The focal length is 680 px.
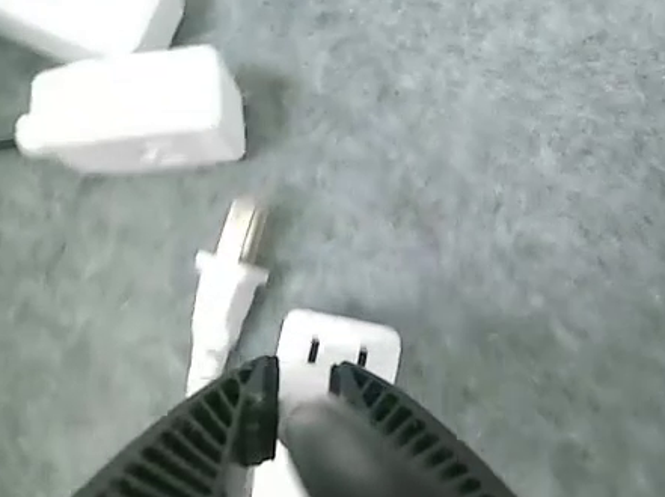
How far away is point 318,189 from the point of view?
0.686 ft

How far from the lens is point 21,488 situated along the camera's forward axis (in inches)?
7.48

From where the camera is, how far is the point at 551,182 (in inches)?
8.18

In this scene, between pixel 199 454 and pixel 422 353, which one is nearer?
pixel 199 454

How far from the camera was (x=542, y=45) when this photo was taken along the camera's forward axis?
220mm

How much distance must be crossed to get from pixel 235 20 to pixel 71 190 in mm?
76

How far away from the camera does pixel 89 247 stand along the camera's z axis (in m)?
0.207

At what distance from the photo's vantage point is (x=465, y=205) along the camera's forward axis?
0.678ft

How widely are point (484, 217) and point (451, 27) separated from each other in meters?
0.064

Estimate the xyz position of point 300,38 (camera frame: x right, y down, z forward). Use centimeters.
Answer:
(-1.0, -6.8, 22.3)

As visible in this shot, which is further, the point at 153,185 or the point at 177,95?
the point at 153,185

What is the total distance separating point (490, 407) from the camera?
191 millimetres

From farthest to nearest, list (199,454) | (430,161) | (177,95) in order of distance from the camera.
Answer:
(430,161)
(177,95)
(199,454)

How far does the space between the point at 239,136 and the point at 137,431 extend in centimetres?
9.0

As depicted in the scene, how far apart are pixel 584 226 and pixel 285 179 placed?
9.0 centimetres

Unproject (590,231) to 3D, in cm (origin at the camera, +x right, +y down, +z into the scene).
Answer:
(7.6, -0.5, 20.3)

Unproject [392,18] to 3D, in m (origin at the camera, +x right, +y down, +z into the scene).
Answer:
(0.019, -0.074, 0.224)

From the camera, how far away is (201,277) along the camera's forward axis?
19.2 centimetres

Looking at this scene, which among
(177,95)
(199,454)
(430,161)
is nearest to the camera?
(199,454)

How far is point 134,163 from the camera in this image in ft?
0.673

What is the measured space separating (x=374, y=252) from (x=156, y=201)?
0.069 m

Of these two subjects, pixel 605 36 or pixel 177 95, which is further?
pixel 605 36

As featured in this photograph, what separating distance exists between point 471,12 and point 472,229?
0.240 ft
